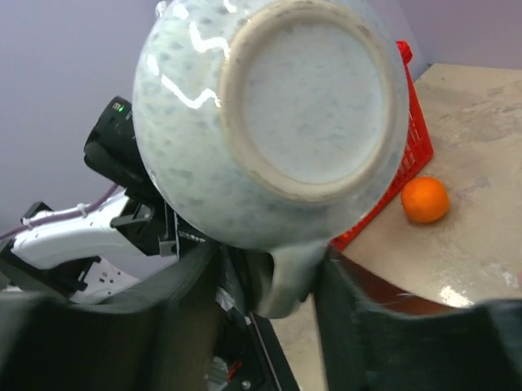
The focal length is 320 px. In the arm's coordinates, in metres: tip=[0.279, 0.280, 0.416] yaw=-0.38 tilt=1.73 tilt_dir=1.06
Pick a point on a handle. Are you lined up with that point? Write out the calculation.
Handle: at (285, 280)
Spot straight below the gripper: below the image
Offset right in the image: about 0.017 m
Offset up in the image: about -0.038 m (measured parallel to the ground, though from here the point appears above the landing spot)
Image right, in the arm's axes = (cos(yaw), sin(yaw)) = (cos(-0.38), sin(-0.38)) = (0.929, -0.371)
Image up, in the arm's axes = (-sin(yaw), cos(yaw)) = (0.371, 0.929)
Move = offset right * image right + offset up * image up = 0.017 * (0.929, -0.371) + (-0.038) * (0.371, 0.929) = (0.002, -0.042) m
Goal = tip + move = (0.279, 0.280) + (0.002, -0.042) = (0.281, 0.238) m
Length of the move = sqrt(0.002^2 + (-0.042)^2) = 0.042 m
Lined up (within 0.02 m)? 0.042 >= 0.02, so no
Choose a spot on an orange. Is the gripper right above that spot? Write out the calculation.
Orange: at (424, 200)
Spot straight below the gripper: below the image
Offset right in the image: about 0.067 m
Offset up in the image: about 0.294 m
Image right, in the arm's axes = (cos(yaw), sin(yaw)) = (cos(-0.38), sin(-0.38)) = (0.929, -0.371)
Image up, in the arm's axes = (-sin(yaw), cos(yaw)) = (0.371, 0.929)
Move = offset right * image right + offset up * image up = 0.067 * (0.929, -0.371) + 0.294 * (0.371, 0.929) = (0.171, 0.248) m
Goal = tip + move = (0.279, 0.280) + (0.171, 0.248) = (0.450, 0.528) m
Length of the move = sqrt(0.171^2 + 0.248^2) = 0.301 m
Lined up (within 0.02 m)? 0.301 >= 0.02, so no
